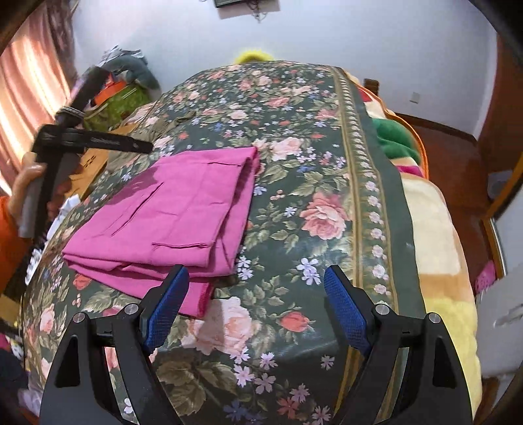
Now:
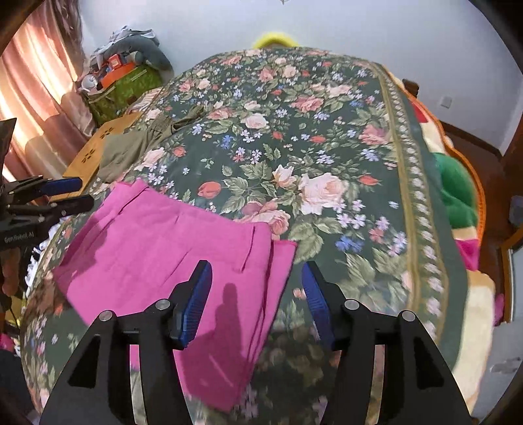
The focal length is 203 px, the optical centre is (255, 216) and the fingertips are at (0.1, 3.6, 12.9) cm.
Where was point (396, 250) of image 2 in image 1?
[339, 166]
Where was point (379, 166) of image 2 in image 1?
[327, 129]
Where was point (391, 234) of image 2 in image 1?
[334, 159]
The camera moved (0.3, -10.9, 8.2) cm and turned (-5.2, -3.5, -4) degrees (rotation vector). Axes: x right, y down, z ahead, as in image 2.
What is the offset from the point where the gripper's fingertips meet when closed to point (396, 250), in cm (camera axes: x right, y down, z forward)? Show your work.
In image 1: (339, 166)
Lens distortion: too large to triangulate
Depth ≈ 14.5 cm
Right of the camera ≈ 12.5 cm
Down from the camera ≈ 3.0 cm
Offset = (right, down, depth) − fingertips = (12.5, 3.0, 14.5) − (0.1, 3.6, 12.9) = (12.4, -0.6, 1.6) cm
Between the fingers? no
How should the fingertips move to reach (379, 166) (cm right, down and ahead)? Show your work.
In image 1: (327, 129)
Lens distortion: too large to triangulate
Depth ≈ 20.7 cm
Right of the camera ≈ 15.0 cm
Down from the camera ≈ -6.1 cm
Offset = (right, down, depth) − fingertips = (15.0, -6.1, 20.7) − (0.1, 3.6, 12.9) = (14.9, -9.7, 7.8) cm
Between the fingers? no
